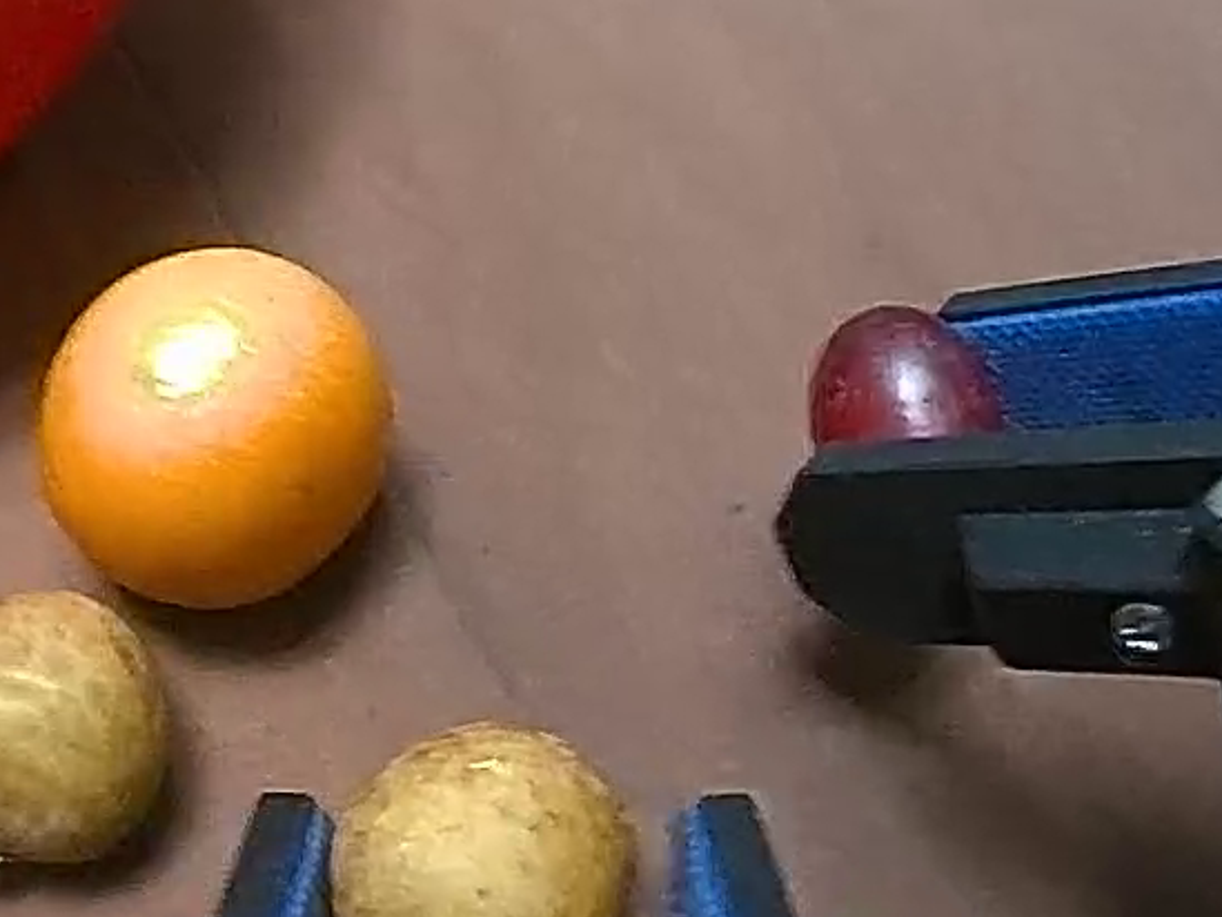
<question>Quick check: how far is the small yellow-brown fruit at (x=488, y=849) from the orange at (x=214, y=417)? Answer in m. Use a full sentence.</question>
<answer>The distance separating the small yellow-brown fruit at (x=488, y=849) and the orange at (x=214, y=417) is roughly 0.046 meters.</answer>
<question>Can you estimate how wide the orange at (x=214, y=417) actually is? Answer in m. Tell me briefly.</question>
<answer>The breadth of the orange at (x=214, y=417) is about 0.035 meters.</answer>
<question>Give me the depth of the small yellow-brown fruit at (x=488, y=849). Answer in m. Use a full sentence.</question>
<answer>Looking through the camera, the small yellow-brown fruit at (x=488, y=849) is about 0.109 meters away.</answer>
